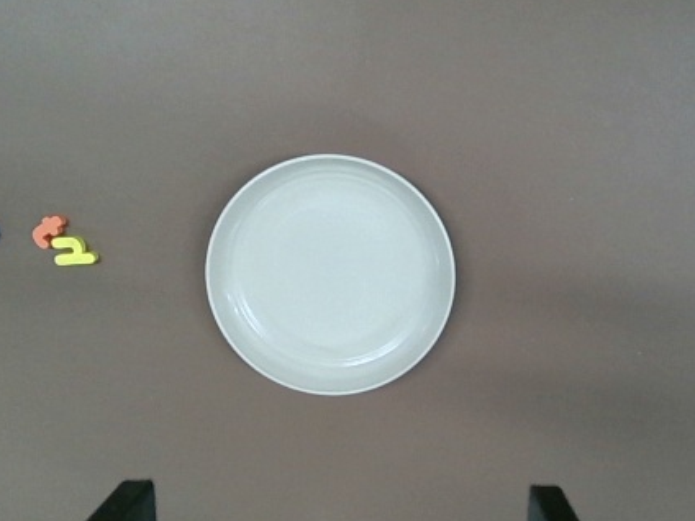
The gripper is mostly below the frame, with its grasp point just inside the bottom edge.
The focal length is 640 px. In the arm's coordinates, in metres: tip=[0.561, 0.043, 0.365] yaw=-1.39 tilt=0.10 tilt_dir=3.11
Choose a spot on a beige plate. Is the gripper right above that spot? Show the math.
Beige plate: at (331, 274)
Where the gripper would land: (381, 245)
Offset right in the picture ≈ -0.041 m
Offset up in the picture ≈ -0.023 m
Picture right, in the arm's axes = (cos(yaw), sin(yaw)) = (cos(-1.39), sin(-1.39)) = (0.180, -0.984)
Picture up, in the arm's axes = (-sin(yaw), cos(yaw)) = (0.984, 0.180)
Move = offset right × picture right + offset up × picture up = -0.041 × (0.180, -0.984) + (-0.023) × (0.984, 0.180) = (-0.030, 0.036) m
Goal = tip + move = (0.561, 0.043) + (-0.030, 0.036) = (0.531, 0.079) m
Length of the move = √((-0.030)² + 0.036²) = 0.047 m
Lined up (within 0.02 m)? 0.047 ≥ 0.02, so no
